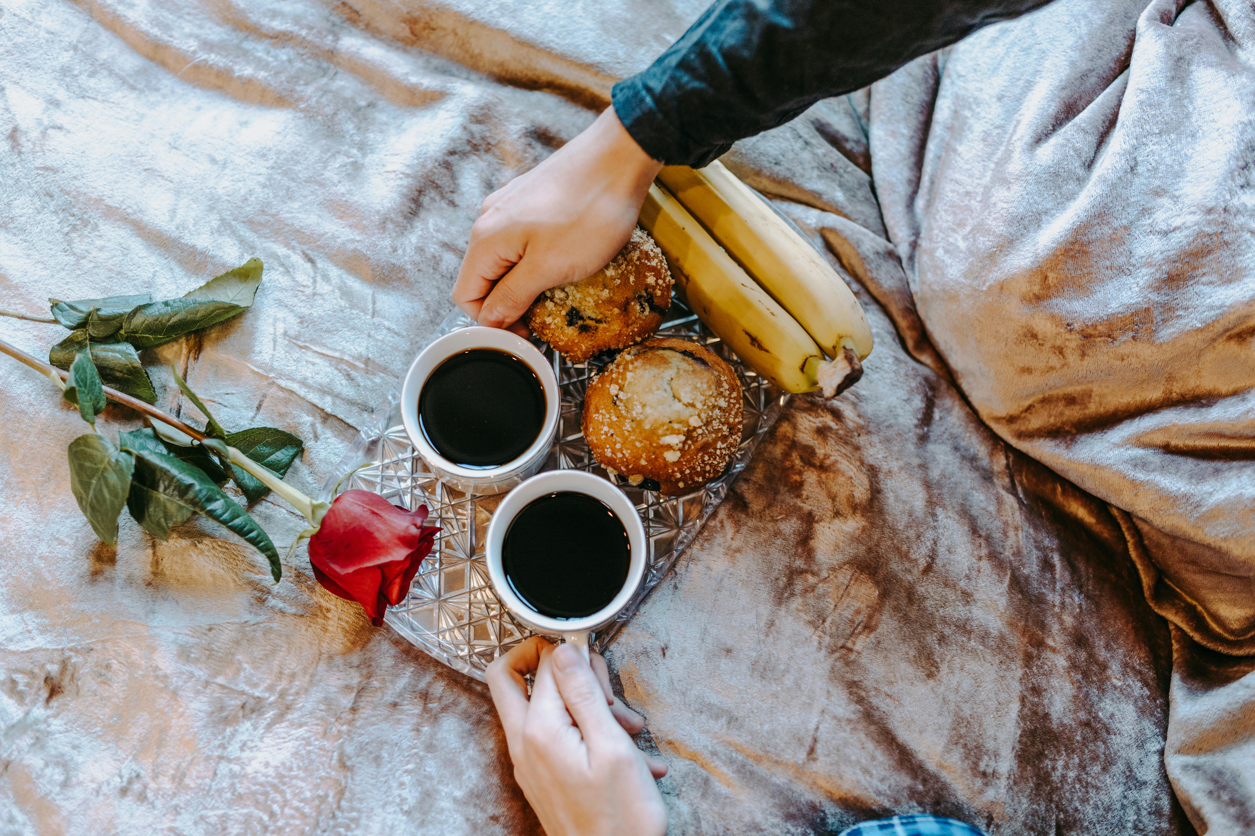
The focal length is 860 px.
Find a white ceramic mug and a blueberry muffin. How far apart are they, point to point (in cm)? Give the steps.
White ceramic mug: at (546, 488), depth ≈ 48.2 cm
Blueberry muffin: at (664, 415), depth ≈ 46.8 cm
Gap in the image plane ≈ 7.7 cm
Depth gap = 48.2 - 46.8 = 1.4 cm
Total distance = √(gap in the image plane² + depth gap²) = √(7.7² + 1.4²) = 7.8 cm
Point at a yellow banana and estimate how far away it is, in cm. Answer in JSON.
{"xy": [774, 258], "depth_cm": 49.3}
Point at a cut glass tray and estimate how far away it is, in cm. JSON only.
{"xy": [465, 518], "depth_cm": 51.7}
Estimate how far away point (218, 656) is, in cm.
49.8
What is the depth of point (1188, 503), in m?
0.493
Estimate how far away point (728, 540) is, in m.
0.534
